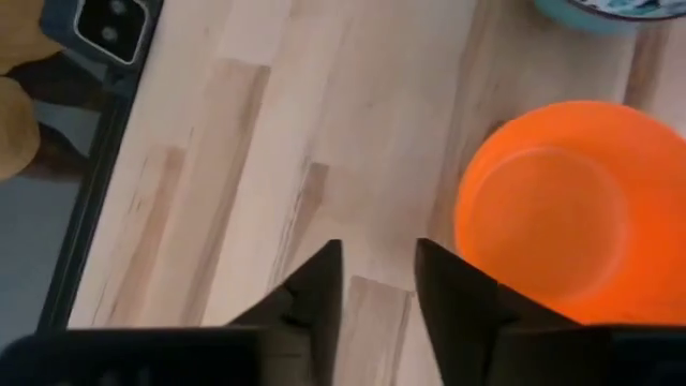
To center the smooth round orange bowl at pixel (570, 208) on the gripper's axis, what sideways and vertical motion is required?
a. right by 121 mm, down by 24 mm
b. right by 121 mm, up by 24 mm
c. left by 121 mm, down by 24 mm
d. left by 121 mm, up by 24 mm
a

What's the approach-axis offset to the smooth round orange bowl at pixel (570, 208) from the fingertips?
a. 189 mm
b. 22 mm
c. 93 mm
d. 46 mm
c

